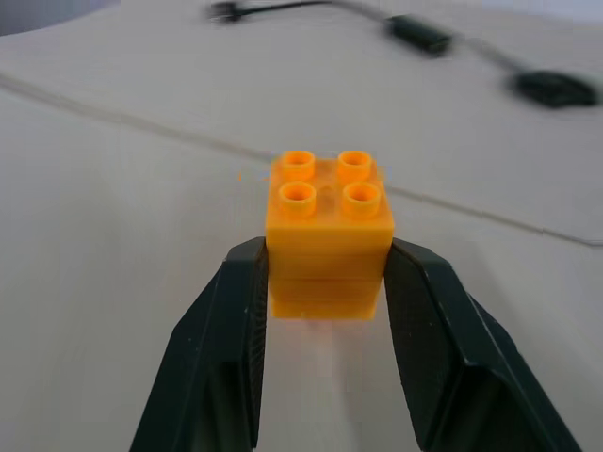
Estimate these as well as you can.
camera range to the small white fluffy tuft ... No small white fluffy tuft in view
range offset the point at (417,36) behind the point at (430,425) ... 229 mm
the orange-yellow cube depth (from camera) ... 87 mm
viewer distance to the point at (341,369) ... 93 mm
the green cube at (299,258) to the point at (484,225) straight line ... Not in the image
